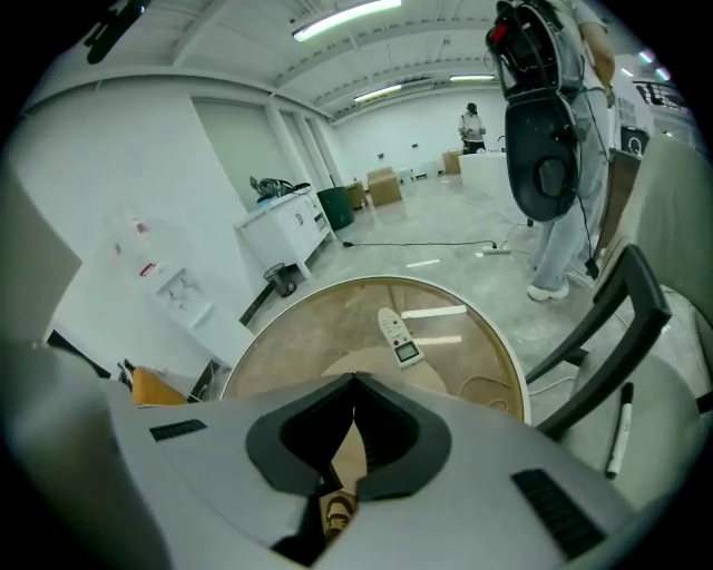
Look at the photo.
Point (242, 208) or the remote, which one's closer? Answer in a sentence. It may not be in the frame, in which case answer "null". Checking the remote against point (242, 208), the one with less depth is the remote.
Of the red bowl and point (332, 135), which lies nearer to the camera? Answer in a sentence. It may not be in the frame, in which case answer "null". null
